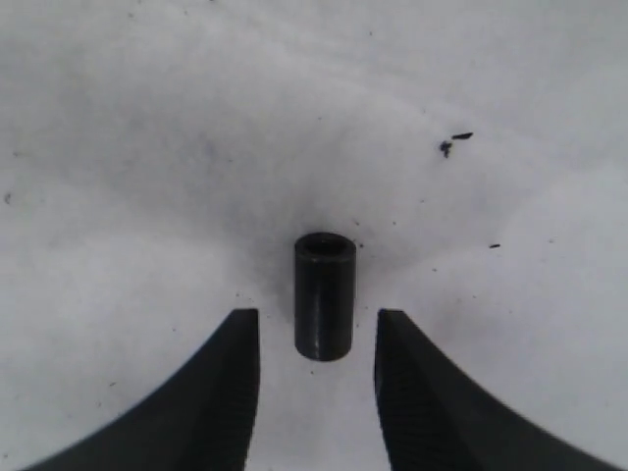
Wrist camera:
Edge to edge, the black sleeve spans 1.7 centimeters.
The range from the camera to the white cloth is 12.2 centimeters.
Along its longest axis, the black sleeve measures 3.7 centimeters.
